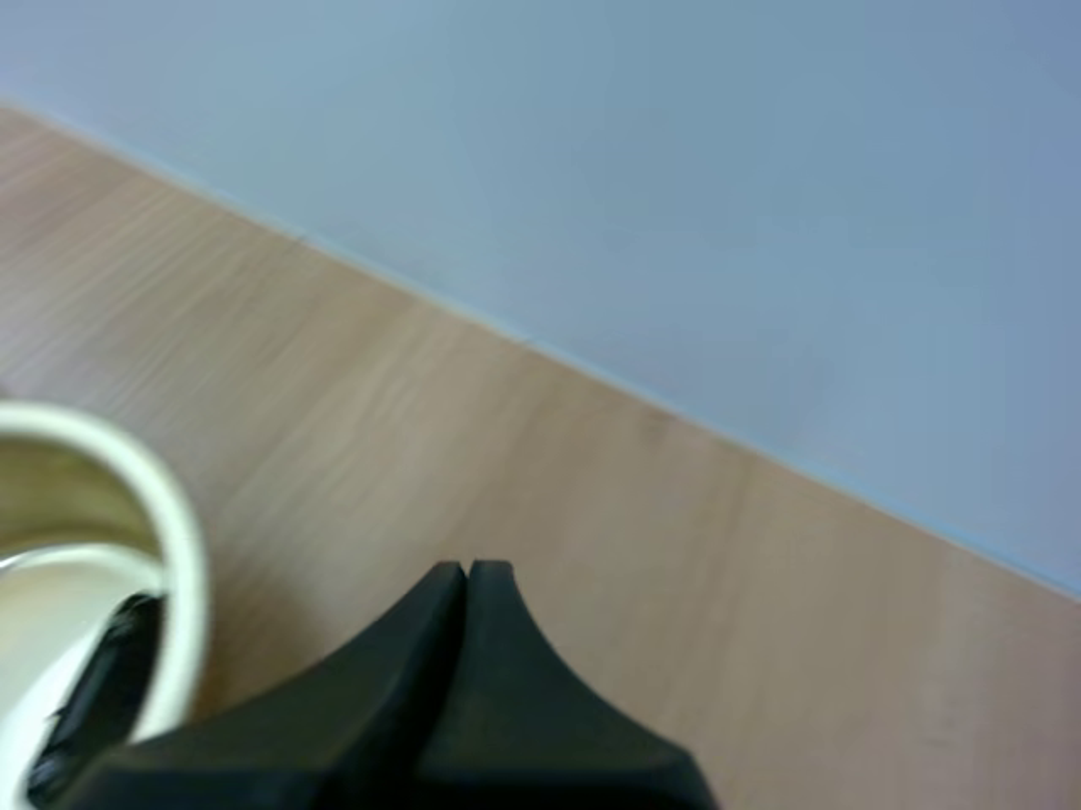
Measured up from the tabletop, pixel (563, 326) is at 2.4 cm.
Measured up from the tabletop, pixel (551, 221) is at 8.0 cm.
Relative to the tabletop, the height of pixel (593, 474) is 0.0 cm.
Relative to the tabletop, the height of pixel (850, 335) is 8.5 cm.
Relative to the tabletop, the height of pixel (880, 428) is 4.9 cm.
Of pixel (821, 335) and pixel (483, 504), pixel (821, 335) is higher.
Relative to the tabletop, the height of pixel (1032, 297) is 12.0 cm.
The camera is 25.1 cm above the tabletop.
